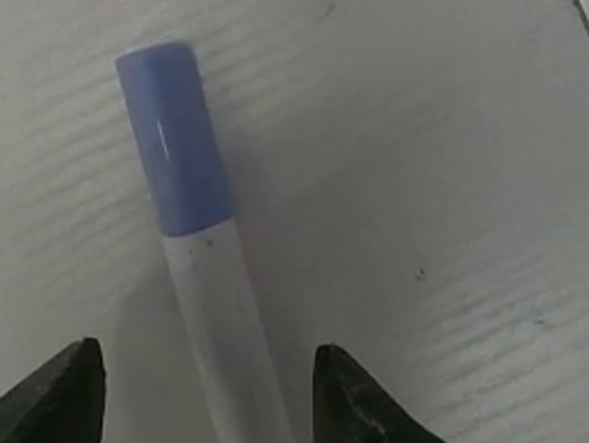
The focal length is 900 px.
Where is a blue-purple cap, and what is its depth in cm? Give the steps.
Position in the image: (167, 115)
Endpoints: (152, 46), (199, 230)
Apparent span = √((199 − 152)² + (230 − 46)²) = 190 px
Actual span ≈ 3.2 cm
Depth = focal length × actual span ÷ apparent span = 900 × 3.2 ÷ 190 = 15.2 cm
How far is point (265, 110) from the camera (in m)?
0.15
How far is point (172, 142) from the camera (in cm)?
15.0
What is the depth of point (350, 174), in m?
0.15
